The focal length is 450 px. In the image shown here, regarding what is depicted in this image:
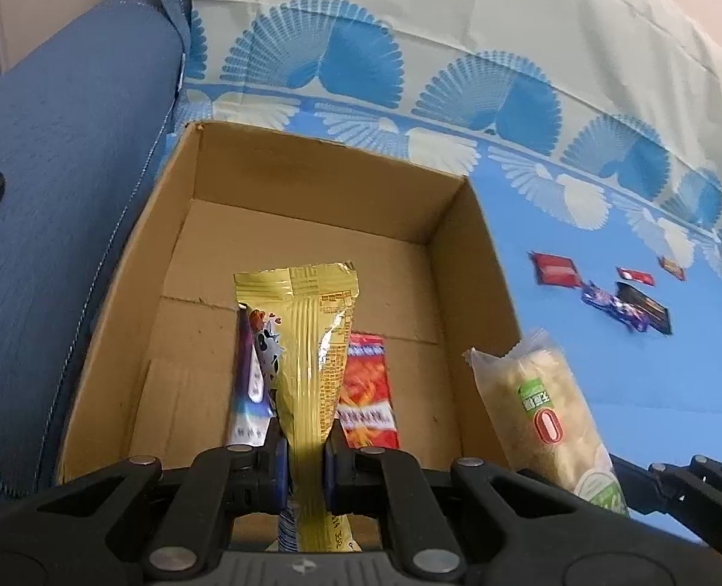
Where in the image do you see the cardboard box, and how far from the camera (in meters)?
(473, 254), 0.404 meters

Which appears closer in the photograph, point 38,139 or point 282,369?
point 282,369

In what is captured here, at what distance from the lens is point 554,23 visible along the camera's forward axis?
0.582 meters

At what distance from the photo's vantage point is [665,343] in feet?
1.919

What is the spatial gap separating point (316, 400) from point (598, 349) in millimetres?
520

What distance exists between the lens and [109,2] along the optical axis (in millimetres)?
484

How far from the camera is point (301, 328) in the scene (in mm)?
133

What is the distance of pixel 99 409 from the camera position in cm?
21.9

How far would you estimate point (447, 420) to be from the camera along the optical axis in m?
0.371

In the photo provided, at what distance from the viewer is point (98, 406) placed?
0.219 m

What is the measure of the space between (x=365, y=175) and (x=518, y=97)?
0.410 m

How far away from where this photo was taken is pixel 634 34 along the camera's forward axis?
584 mm

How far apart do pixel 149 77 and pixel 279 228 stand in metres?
0.244

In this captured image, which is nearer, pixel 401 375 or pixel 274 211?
pixel 401 375

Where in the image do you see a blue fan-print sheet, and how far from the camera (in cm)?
(618, 374), 51.2 cm

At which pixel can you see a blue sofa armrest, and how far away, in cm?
(34, 230), 24.2 cm

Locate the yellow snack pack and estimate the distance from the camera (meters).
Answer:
[317, 363], 0.130 meters

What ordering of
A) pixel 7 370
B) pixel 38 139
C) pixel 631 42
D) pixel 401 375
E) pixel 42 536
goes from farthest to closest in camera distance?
pixel 631 42, pixel 401 375, pixel 38 139, pixel 7 370, pixel 42 536

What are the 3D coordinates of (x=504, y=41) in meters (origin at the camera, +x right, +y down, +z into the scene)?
(0.235, -0.396, 0.603)

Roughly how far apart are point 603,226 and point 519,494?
0.774m

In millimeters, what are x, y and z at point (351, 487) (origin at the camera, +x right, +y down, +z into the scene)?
(-1, 44, 96)
